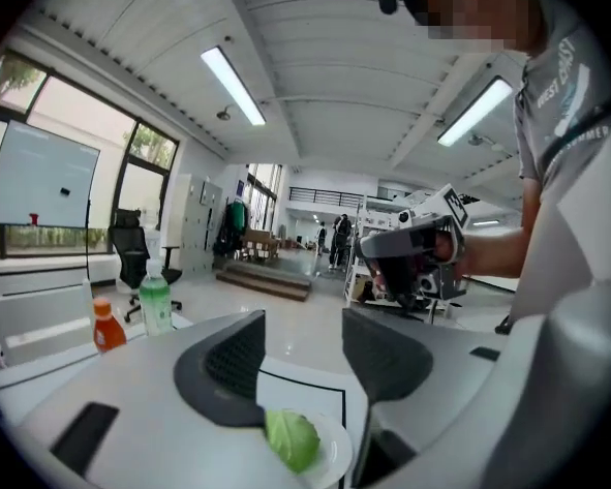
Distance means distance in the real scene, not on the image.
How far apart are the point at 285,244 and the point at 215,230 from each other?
2.11 meters

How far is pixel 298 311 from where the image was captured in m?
2.17

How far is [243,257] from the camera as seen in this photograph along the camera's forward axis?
12.700 ft

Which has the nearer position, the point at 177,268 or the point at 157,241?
the point at 157,241

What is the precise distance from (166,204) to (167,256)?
55.85 inches

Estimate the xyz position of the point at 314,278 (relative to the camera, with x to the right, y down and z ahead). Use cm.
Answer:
(19.5, 71.3, 322.8)

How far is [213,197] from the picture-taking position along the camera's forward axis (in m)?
2.72

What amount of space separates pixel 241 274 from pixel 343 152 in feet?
10.65

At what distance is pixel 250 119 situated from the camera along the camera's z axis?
5.350 ft

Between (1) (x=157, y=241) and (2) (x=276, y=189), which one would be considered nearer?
(1) (x=157, y=241)

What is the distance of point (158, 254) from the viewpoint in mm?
1798

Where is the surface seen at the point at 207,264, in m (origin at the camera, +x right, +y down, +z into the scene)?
(-2.009, 0.422, 2.878)

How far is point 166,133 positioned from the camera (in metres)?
1.86

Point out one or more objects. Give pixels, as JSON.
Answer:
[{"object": "green leafy vegetable", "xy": [291, 440]}, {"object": "round white dish", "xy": [335, 458]}]

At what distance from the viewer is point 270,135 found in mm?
2524

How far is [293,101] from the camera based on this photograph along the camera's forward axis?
165.0 cm

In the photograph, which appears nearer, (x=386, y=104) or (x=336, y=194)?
(x=386, y=104)

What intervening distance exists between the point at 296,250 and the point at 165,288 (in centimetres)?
438.7
